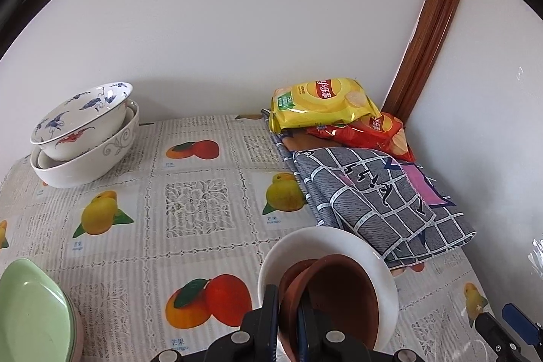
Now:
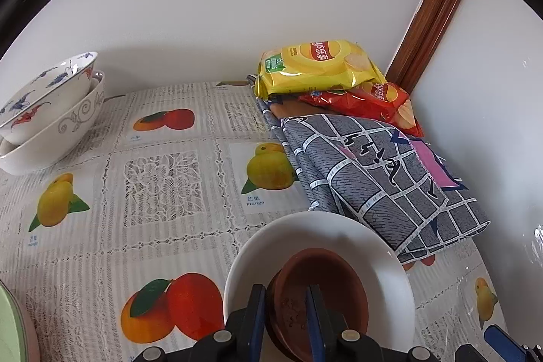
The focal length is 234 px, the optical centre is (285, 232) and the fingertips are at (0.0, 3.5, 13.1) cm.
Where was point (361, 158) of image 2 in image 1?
[359, 184]
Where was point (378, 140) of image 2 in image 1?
[373, 168]
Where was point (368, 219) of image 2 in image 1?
[361, 232]
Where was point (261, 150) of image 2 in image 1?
[277, 179]
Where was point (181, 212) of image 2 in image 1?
[215, 228]
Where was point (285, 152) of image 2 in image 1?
[297, 180]
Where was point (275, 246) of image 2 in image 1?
[290, 253]
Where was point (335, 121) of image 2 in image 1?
[337, 153]
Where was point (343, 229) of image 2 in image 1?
[344, 240]
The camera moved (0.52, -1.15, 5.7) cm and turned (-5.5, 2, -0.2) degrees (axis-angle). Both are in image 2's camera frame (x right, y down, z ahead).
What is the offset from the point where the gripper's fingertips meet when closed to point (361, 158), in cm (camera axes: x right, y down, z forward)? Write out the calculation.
In image 1: (359, 184)
Lens distortion: small
With the camera's turn undone = (359, 184) rotated by (5.5, -2, 0.2) degrees = (352, 161)
Parallax in x = 352 − 361 = -9 px, too small to triangulate
Depth ≈ 24.1 cm
Right of the camera ≈ 8.5 cm
Down from the camera ≈ -8.3 cm
Offset = (right, down, depth) − fingertips = (8.5, -8.3, 24.1) − (0.0, 3.5, 13.1) = (8.5, -11.8, 11.0) cm
Is that point where the fingertips would close? no
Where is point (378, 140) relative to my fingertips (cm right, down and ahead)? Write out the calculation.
In image 1: (373, 168)
Lens distortion: too large to triangulate
Depth ≈ 25.1 cm
Right of the camera ≈ 11.2 cm
Down from the camera ≈ -11.1 cm
Offset = (right, down, depth) − fingertips = (11.2, -11.1, 25.1) − (0.0, 3.5, 13.1) = (11.2, -14.6, 12.0) cm
Is that point where the fingertips would close? no
